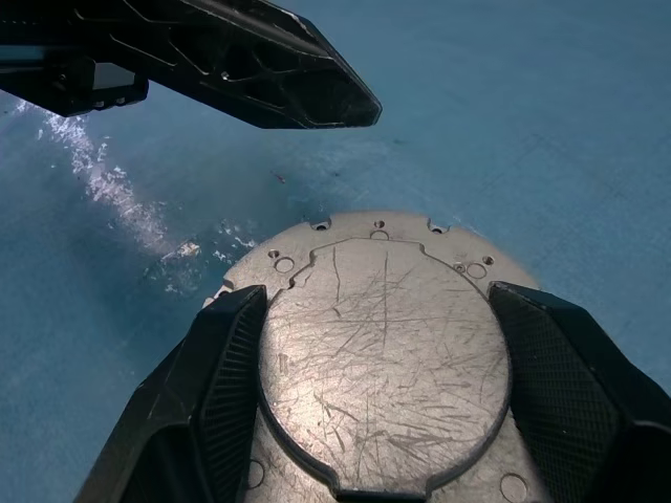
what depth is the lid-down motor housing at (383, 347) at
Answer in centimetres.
Looks like 8.9 centimetres.
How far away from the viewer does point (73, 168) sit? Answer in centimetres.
20.7 centimetres or so.
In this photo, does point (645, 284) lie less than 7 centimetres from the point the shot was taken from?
no
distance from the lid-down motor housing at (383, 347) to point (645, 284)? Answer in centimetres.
Around 11.2 centimetres, point to point.
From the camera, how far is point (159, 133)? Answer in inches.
Roughly 8.5 inches from the viewpoint.
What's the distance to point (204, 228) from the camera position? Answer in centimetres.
Roughly 17.4 centimetres from the viewpoint.
